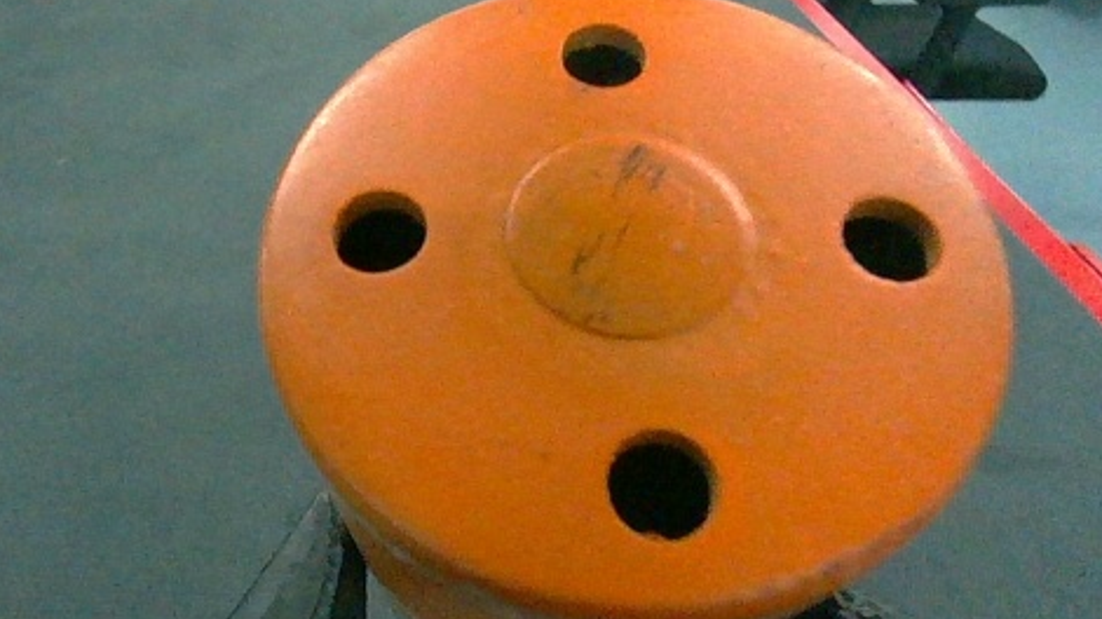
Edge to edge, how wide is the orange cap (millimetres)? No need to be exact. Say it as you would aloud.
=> Fifty millimetres.
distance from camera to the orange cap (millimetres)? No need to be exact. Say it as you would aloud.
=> Sixty-three millimetres.
